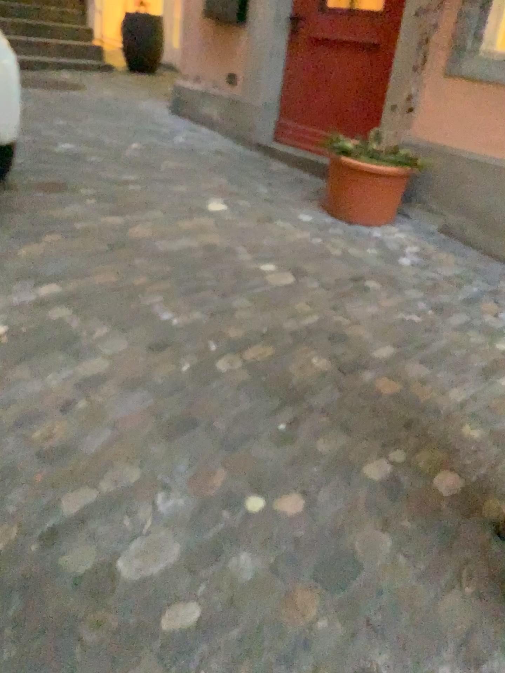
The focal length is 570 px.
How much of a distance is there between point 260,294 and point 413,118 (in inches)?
68.0

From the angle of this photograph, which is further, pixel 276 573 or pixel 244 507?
pixel 244 507

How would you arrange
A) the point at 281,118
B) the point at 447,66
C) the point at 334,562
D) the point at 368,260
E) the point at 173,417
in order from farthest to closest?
the point at 281,118 > the point at 447,66 > the point at 368,260 > the point at 173,417 > the point at 334,562

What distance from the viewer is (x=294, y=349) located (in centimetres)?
211

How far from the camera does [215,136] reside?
15.3ft

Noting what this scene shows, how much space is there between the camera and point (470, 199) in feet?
10.6

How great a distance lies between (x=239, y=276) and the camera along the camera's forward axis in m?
2.56

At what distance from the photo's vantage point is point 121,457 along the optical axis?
5.01ft

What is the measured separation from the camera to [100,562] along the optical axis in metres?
1.25

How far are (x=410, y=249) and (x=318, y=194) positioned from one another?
0.83m

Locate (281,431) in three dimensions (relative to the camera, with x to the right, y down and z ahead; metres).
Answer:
(0.09, 0.31, 1.71)

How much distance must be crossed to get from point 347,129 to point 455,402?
2.60 m

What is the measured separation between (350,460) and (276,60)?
351 cm

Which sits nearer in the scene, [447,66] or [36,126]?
[447,66]

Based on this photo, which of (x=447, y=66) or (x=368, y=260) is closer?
(x=368, y=260)

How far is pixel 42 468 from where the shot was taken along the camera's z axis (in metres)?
1.46

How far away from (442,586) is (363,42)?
11.4 feet

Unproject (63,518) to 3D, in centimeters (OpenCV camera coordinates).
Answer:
(-45, 45, 134)

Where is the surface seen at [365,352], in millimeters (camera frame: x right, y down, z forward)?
(436, 88, 2162)

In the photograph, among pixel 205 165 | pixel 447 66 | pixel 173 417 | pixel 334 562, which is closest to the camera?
pixel 334 562

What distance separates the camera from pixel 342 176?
3.27 metres

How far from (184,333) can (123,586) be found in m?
1.02

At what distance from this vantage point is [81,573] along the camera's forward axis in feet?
4.01
